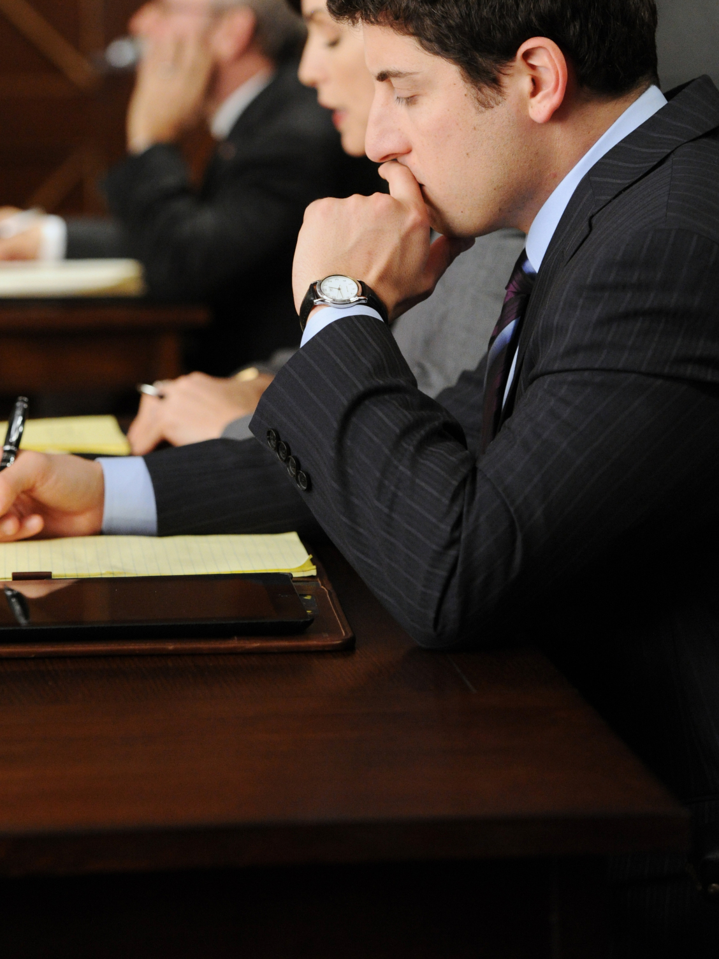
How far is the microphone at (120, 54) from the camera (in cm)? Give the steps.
Edges: (91, 57), (142, 51)
Real span across the line of sight: about 10.4 cm
Span in the image = sqrt((142 - 91)^2 + (57 - 51)^2) = 51 px
Focal length: about 4960 px
Distance from the camera = focal length * real span / span in the image = 4960 * 10.4 / 51 = 1011.5 cm
